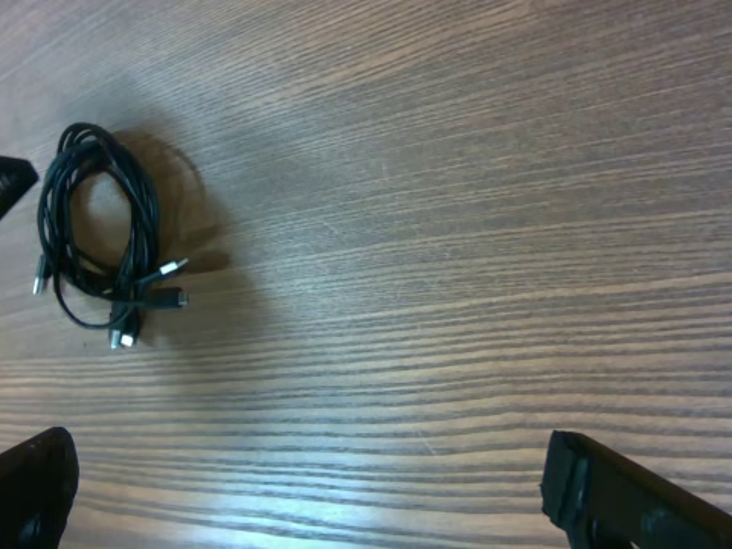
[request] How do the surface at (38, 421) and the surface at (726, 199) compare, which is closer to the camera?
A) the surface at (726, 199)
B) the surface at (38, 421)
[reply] A)
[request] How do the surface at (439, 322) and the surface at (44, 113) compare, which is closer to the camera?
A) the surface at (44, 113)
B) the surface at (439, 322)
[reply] B)
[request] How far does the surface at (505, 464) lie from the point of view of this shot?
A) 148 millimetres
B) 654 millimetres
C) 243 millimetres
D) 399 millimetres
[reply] C)
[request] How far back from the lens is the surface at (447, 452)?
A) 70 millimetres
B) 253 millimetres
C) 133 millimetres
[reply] B)
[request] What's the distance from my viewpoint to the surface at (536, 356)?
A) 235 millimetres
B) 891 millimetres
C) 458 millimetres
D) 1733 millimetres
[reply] A)
